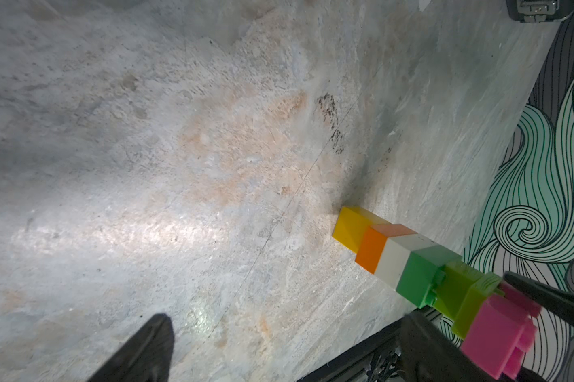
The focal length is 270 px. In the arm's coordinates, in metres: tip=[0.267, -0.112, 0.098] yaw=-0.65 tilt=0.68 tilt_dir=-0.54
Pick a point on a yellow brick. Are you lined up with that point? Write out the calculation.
Yellow brick: pixel (354, 220)
Going straight down, the gripper lands at: (189, 211)
Error right in the image ≈ 0.143 m
Error up in the image ≈ -0.057 m
Image right, in the arm's axes = (cos(yaw), sin(yaw)) = (cos(-0.65), sin(-0.65)) = (0.796, -0.605)
Image up, in the arm's axes = (-sin(yaw), cos(yaw)) = (0.605, 0.796)
Move = error right × image right + error up × image up = 0.143 × (0.796, -0.605) + (-0.057) × (0.605, 0.796) = (0.079, -0.132) m
New position = tip + move = (0.267, -0.112) + (0.079, -0.132) = (0.346, -0.244) m
Length of the move = √(0.079² + (-0.132)²) = 0.154 m
Lined up (within 0.02 m)? 0.154 ≥ 0.02, so no
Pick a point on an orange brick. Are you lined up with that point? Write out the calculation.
Orange brick: pixel (379, 233)
Going straight down, the gripper lands at: (189, 211)
Error right in the image ≈ 0.134 m
Error up in the image ≈ -0.050 m
Image right, in the arm's axes = (cos(yaw), sin(yaw)) = (cos(-0.65), sin(-0.65)) = (0.796, -0.605)
Image up, in the arm's axes = (-sin(yaw), cos(yaw)) = (0.605, 0.796)
Move = error right × image right + error up × image up = 0.134 × (0.796, -0.605) + (-0.050) × (0.605, 0.796) = (0.076, -0.121) m
New position = tip + move = (0.267, -0.112) + (0.076, -0.121) = (0.343, -0.233) m
Length of the move = √(0.076² + (-0.121)²) = 0.143 m
Lined up (within 0.02 m)? 0.143 ≥ 0.02, so no
